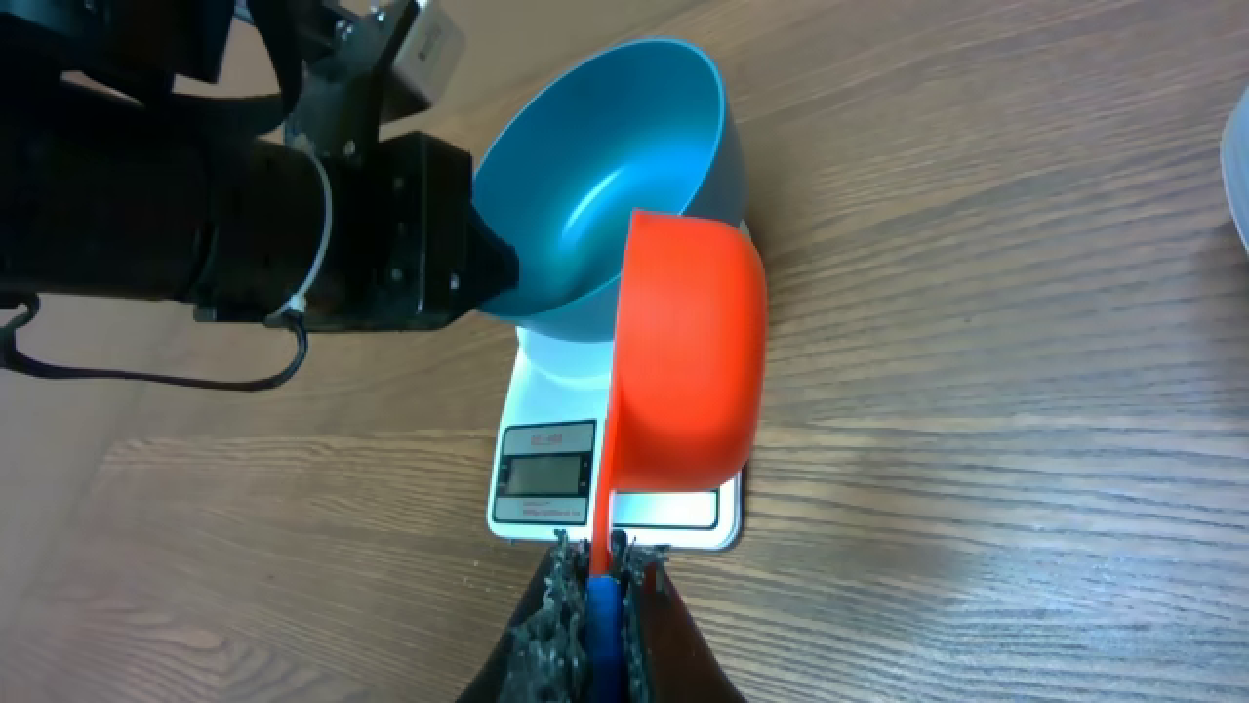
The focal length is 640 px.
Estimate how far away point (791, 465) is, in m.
0.295
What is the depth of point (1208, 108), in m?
0.265
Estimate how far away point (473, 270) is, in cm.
28.0
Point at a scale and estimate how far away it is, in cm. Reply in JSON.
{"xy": [674, 512], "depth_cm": 29.8}
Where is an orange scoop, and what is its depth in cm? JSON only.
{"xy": [684, 352], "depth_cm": 11.4}
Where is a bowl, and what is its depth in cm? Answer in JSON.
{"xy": [607, 178], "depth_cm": 37.8}
